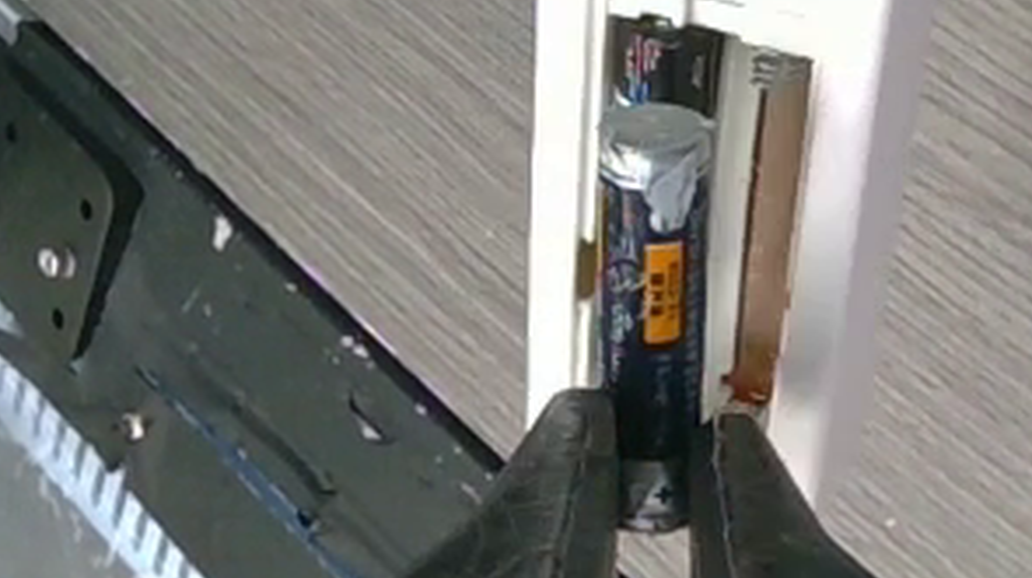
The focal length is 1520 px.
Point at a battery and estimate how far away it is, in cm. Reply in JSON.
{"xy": [652, 138], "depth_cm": 13.5}
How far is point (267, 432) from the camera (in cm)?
41.1
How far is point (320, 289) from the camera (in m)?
0.395
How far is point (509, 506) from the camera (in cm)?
10.9
